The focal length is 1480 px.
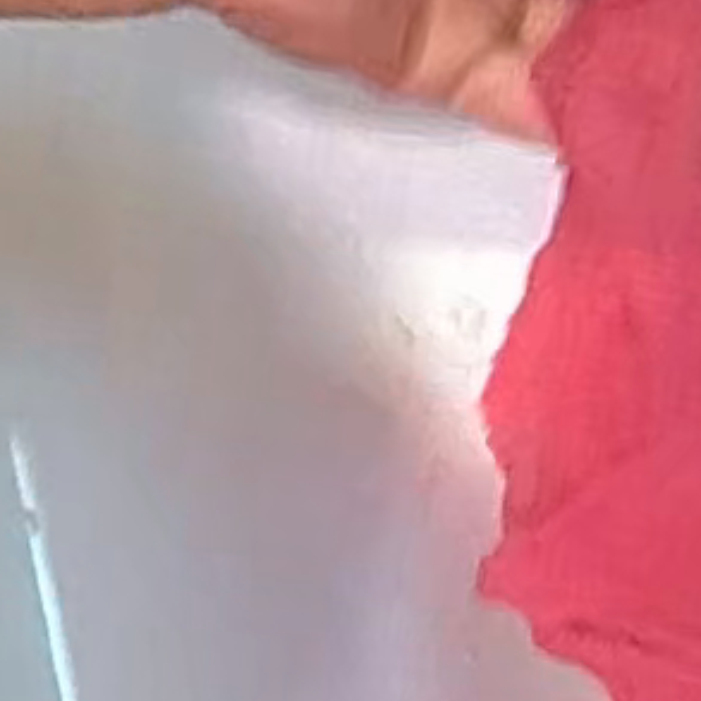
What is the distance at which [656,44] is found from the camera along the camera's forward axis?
0.864 feet

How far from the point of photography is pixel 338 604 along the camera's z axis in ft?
1.24

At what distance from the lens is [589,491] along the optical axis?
10.60 inches

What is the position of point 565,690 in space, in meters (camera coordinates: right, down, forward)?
(0.060, 0.095, 0.404)

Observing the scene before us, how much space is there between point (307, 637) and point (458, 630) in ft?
0.14

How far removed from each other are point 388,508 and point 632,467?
0.14m

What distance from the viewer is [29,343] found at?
14.40 inches

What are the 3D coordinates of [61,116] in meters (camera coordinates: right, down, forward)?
(-0.073, -0.059, 0.395)

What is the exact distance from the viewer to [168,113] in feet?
1.35

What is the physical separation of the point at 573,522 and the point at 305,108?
0.20m

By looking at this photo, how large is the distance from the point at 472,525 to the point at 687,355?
0.16 m

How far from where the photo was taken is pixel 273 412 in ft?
1.29

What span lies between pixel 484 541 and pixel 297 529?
0.188 feet

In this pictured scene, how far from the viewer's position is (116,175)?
39.8 centimetres

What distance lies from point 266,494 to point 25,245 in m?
0.08

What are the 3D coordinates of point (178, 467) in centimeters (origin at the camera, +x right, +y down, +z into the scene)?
(-4.2, 2.9, 37.3)

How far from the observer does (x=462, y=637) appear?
1.282 feet

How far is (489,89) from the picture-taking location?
0.29 meters
